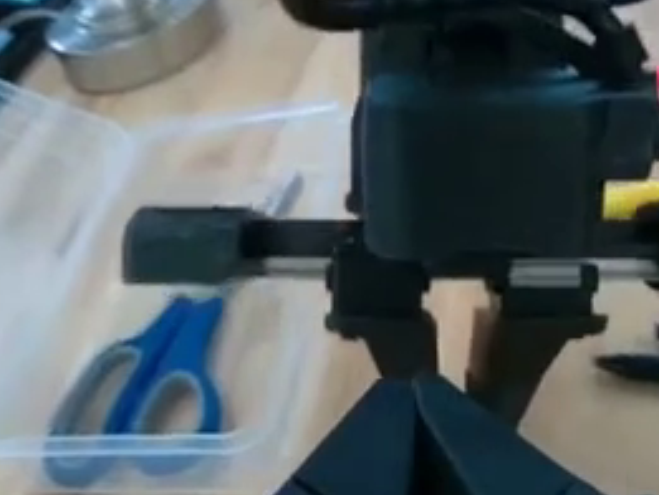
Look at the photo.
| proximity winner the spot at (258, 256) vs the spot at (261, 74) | The spot at (258, 256) |
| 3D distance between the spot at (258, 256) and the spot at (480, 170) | 88 mm |
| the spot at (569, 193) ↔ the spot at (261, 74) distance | 406 mm |
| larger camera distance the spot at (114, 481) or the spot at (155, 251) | The spot at (114, 481) |
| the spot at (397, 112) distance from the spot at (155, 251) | 83 mm |
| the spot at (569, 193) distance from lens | 157 mm |
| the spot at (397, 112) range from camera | 156 mm |
